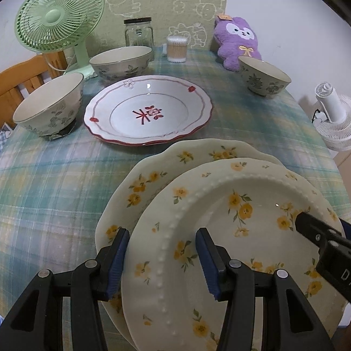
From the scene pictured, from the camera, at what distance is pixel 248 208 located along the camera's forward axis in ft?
0.454

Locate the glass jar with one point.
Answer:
(139,32)

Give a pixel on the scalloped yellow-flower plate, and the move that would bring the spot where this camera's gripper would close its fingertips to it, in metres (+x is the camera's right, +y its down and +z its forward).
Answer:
(160, 173), offset (-0.003, -0.047, 0.018)

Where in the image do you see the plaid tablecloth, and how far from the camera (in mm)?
[51,183], 167 mm

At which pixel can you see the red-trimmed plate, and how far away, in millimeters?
(148, 114), 228 millimeters

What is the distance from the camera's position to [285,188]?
0.133 metres

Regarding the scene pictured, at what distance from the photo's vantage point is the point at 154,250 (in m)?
0.097

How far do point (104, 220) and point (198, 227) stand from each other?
0.236 feet

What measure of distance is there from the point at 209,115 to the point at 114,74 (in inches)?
7.40

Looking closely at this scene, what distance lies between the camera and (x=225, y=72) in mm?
363

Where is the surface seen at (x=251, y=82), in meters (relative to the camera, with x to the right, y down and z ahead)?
(0.157, -0.191, 0.274)

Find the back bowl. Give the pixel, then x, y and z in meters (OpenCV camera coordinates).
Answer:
[121,63], at (-0.085, -0.190, 0.220)

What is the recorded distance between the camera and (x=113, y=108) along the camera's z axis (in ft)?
0.762

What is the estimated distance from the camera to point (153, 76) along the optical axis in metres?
0.253

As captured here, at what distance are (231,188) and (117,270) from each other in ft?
0.347

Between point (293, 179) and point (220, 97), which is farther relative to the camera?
point (220, 97)

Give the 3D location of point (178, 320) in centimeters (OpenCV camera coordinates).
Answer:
(0.4, 9.0, 7.5)

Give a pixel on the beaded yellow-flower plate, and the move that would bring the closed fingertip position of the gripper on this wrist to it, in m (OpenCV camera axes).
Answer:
(236, 243), offset (0.063, 0.011, -0.001)

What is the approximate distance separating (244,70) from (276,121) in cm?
11.9

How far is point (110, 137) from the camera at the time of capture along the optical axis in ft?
0.542

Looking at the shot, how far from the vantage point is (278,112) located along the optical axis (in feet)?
0.919

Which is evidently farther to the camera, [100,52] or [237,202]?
[100,52]

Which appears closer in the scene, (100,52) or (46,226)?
(46,226)
